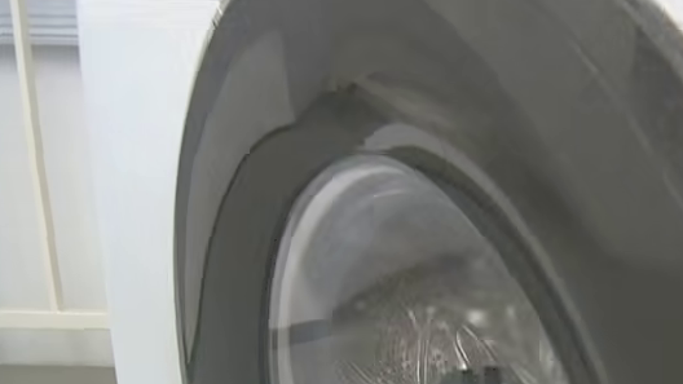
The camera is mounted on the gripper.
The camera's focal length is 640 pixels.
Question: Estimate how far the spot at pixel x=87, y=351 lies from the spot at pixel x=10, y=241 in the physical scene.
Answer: 0.28 m

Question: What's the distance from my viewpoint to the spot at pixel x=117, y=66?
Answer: 0.49 m

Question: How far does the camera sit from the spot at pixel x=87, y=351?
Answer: 1.51 m

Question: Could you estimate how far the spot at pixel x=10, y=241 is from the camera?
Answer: 1.42 m

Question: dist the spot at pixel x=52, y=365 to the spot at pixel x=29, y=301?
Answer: 0.19 m

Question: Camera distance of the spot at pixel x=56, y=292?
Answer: 1.41 m

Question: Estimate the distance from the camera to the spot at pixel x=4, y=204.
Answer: 1.41 m

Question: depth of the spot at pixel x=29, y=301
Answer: 1.44 m

